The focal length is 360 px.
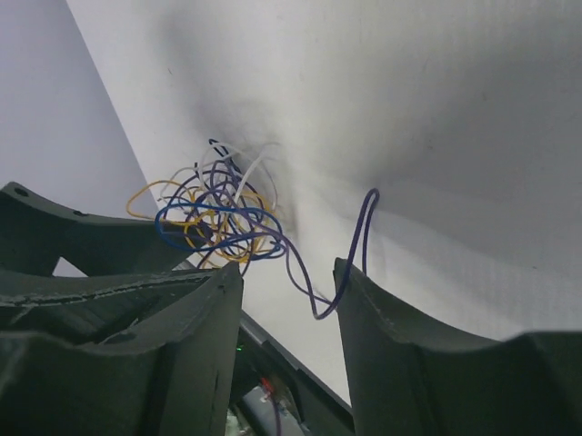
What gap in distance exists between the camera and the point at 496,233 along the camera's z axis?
0.369ft

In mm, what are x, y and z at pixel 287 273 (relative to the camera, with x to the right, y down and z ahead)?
(-3, 38, 265)

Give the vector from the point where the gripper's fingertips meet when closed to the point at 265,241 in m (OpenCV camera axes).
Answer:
(-0.018, -0.004, 0.112)

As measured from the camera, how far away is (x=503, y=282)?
0.388 feet

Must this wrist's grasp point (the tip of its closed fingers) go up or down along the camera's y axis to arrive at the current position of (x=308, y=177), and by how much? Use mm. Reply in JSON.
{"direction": "up", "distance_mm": 41}

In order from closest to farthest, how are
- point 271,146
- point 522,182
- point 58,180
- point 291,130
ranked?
point 522,182 → point 291,130 → point 271,146 → point 58,180

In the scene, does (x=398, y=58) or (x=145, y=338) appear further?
(x=398, y=58)

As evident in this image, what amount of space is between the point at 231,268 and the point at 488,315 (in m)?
0.096

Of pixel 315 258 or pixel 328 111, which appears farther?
pixel 315 258

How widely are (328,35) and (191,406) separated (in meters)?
0.129

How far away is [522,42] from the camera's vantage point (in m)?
0.085

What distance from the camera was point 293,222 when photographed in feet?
0.724

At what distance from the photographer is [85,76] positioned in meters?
0.546

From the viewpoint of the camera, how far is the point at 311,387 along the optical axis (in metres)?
0.335

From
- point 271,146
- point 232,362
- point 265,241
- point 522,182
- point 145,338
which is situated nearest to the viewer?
point 145,338

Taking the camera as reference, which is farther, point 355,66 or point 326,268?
point 326,268

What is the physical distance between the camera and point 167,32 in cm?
24.8

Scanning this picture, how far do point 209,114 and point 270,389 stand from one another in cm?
35.2

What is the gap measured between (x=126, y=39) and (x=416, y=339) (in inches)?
14.66

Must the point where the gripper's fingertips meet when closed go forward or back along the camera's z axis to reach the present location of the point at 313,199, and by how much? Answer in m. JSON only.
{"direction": "forward", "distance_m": 0.041}

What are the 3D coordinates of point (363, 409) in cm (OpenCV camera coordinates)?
(2.0, 5.2, 9.8)

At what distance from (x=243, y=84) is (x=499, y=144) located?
0.462ft

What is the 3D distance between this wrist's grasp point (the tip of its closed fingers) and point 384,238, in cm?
4.4

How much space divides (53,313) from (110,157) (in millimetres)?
515

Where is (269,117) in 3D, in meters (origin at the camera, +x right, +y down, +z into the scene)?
(-0.012, -0.057, 0.190)

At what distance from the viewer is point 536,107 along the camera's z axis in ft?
0.290

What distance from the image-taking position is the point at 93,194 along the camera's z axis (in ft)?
1.942
